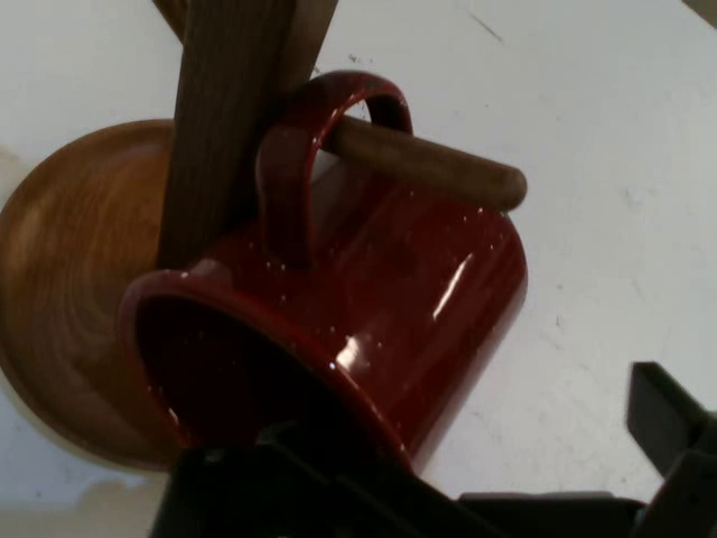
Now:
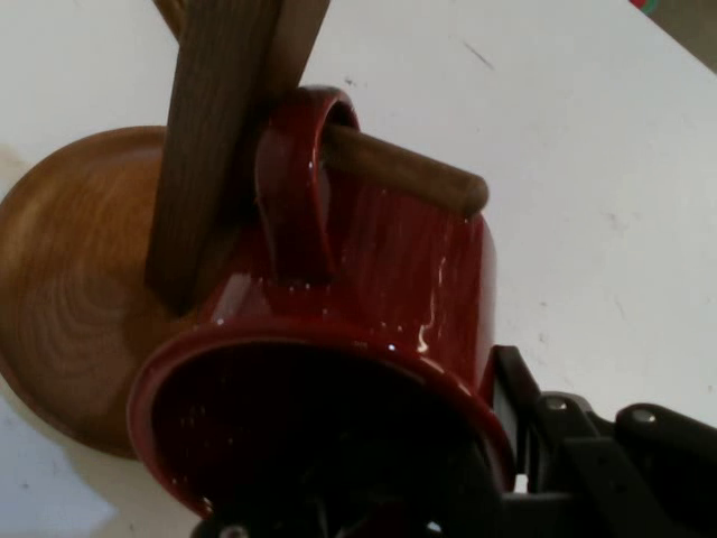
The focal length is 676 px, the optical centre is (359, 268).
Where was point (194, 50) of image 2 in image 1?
[200, 49]
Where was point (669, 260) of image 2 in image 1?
[685, 238]
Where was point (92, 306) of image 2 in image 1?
[100, 312]
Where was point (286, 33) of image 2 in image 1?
[299, 30]
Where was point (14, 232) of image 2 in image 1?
[16, 239]
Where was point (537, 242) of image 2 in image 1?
[551, 225]
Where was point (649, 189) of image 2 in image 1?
[662, 166]
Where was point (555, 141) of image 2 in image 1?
[565, 120]
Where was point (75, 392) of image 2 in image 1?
[88, 402]
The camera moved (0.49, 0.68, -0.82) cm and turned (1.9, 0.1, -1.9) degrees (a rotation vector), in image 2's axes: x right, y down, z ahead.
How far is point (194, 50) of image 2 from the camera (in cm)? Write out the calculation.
Match in image 1: (200, 49)
Lens distortion: small
With the camera's turn undone = (200, 49) rotated by (-1.9, -0.1, 1.9) degrees = (207, 68)
Shift in y = 68 − 50 = 18 px
Pixels from centre = 68 − 268 = -200 px
Depth = (focal length × move down − pixels from centre × move ahead) / shift = (676 × 0.68 − (-200) × (-0.82)) / 18 = (459.68 − 164) / 18 = 295.68 / 18 = 16.4 cm
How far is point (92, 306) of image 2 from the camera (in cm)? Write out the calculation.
Match in image 1: (100, 312)
Lens distortion: small
With the camera's turn undone = (100, 312) rotated by (-1.9, -0.1, 1.9) degrees = (96, 326)
Shift in y = 326 − 306 = 20 px
Pixels from centre = 326 − 268 = 58 px
Depth = (focal length × move down − pixels from centre × move ahead) / shift = (676 × 0.68 − 58 × (-0.82)) / 20 = (459.68 − (-47.56)) / 20 = 507.24 / 20 = 25.4 cm
